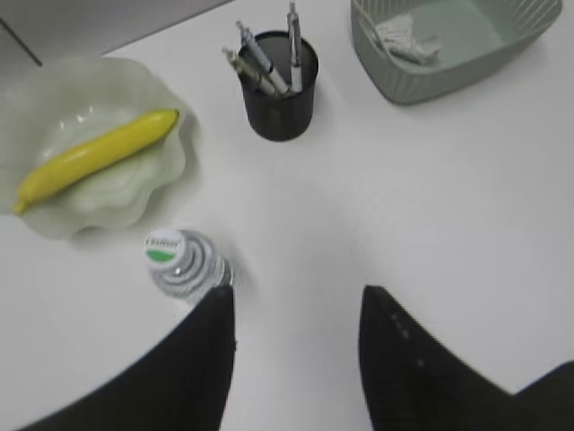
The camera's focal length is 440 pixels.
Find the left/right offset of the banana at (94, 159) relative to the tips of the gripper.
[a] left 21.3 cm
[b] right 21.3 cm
a
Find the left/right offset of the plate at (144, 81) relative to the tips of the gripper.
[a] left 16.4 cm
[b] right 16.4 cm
a
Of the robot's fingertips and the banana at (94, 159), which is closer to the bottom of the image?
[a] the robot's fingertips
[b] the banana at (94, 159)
a
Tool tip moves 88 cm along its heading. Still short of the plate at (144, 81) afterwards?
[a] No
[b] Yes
a
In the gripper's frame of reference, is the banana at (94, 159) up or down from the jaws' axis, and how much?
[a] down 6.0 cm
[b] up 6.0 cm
a
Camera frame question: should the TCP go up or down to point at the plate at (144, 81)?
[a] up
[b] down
a
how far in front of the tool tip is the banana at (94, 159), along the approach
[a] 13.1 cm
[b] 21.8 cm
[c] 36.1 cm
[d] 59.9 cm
c
